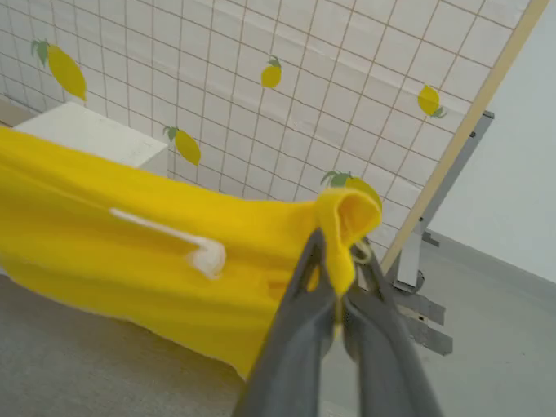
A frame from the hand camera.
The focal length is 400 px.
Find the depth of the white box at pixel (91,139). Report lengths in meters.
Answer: 0.743 m or so.
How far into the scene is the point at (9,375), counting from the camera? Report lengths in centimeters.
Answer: About 24.2 cm from the camera.
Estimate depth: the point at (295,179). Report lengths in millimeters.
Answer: The camera is 703 mm from the point at (295,179).
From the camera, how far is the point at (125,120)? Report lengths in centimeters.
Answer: I'd estimate 78.0 cm.
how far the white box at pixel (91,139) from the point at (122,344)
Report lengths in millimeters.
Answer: My estimate is 560 mm.
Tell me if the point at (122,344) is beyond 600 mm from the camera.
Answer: no
